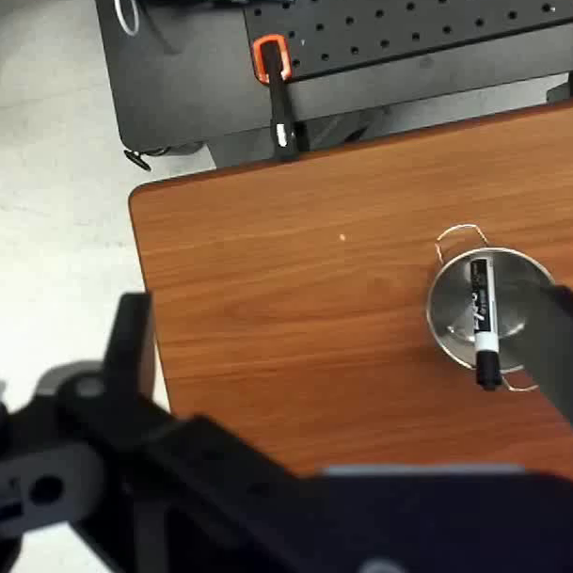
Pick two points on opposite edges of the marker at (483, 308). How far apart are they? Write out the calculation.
True size ≈ 10.6 cm
Edges: (480, 258), (489, 391)
Size in pixels = √((489 − 480)² + (391 − 258)²) = 133 px
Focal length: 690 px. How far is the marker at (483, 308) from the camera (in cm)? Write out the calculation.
Depth = focal length × true size / size in pixels = 690 × 10.6 / 133 = 55.0 cm
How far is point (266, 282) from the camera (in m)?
0.630
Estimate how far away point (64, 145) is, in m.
1.506
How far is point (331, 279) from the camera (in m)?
0.616
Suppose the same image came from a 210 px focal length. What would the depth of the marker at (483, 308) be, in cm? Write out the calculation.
Depth = focal length × true size / size in pixels = 210 × 10.6 / 133 = 16.7 cm
